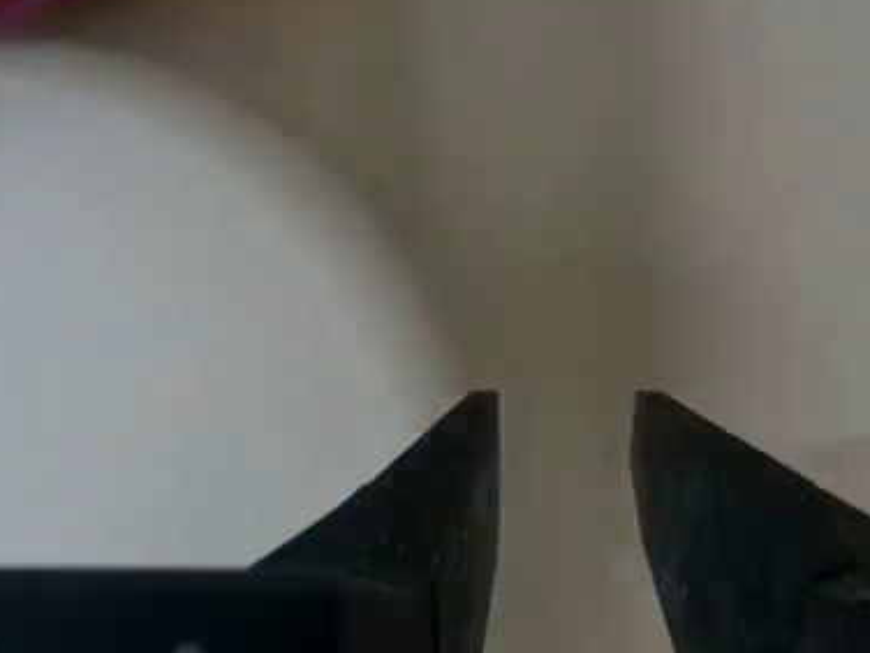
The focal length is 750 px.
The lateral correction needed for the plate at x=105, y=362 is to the left.
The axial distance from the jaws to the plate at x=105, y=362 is 7.1 centimetres.
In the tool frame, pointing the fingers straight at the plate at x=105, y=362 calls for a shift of 11.0 centimetres to the left and 2.2 centimetres down.
